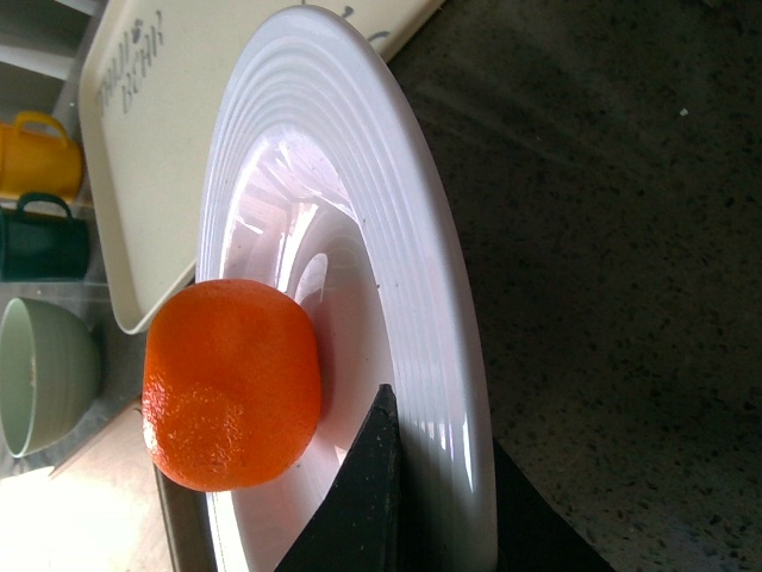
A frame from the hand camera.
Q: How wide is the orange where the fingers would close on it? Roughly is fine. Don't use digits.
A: five centimetres
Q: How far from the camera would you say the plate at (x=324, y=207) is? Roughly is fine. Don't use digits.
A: fifteen centimetres
